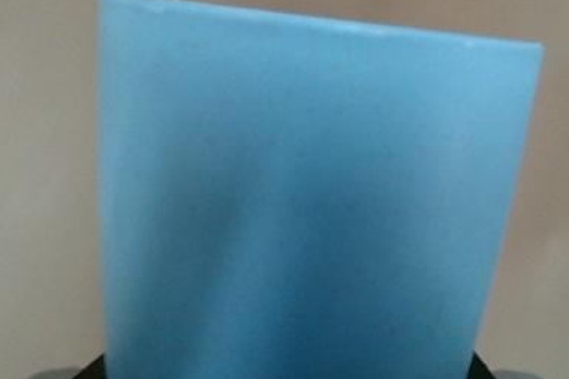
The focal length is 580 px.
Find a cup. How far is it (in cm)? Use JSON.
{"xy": [309, 246], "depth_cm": 8.0}
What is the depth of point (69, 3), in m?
0.438
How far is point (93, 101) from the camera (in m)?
0.438
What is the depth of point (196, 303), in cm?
8.3
